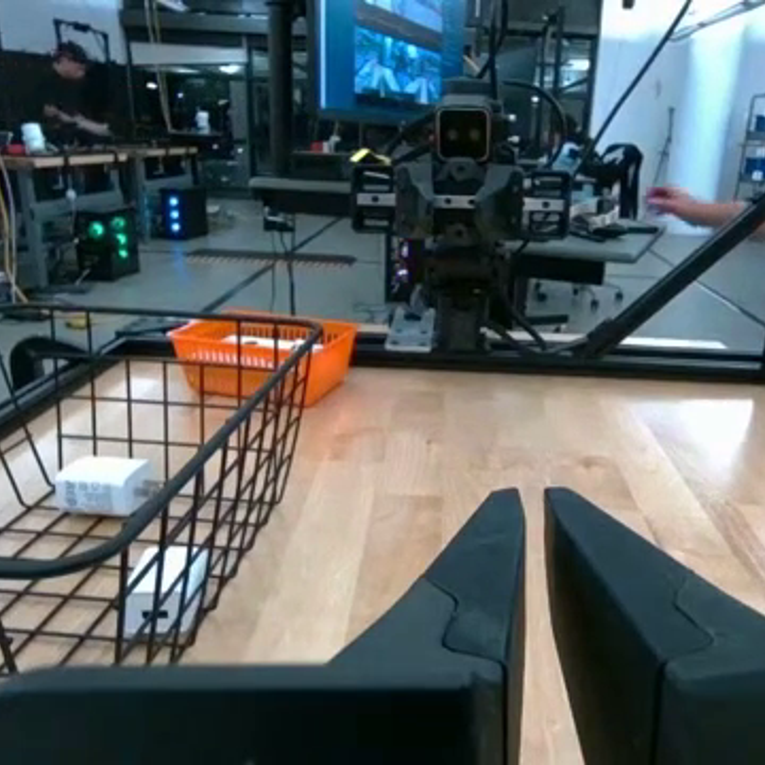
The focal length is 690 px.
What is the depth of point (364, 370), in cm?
71.9
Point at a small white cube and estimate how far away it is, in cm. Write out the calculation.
Position in the image: (183, 570)
Edges: (126, 591), (202, 591)
Apparent size = 202 - 126 = 76 px
Real size ~ 3.5 cm
Distance from the camera = focal length * real size / apparent size = 690 * 3.5 / 76 = 31.8 cm
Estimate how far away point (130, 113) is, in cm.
421.2
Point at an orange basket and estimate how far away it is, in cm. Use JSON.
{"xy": [239, 362], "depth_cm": 56.0}
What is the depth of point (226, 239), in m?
4.731
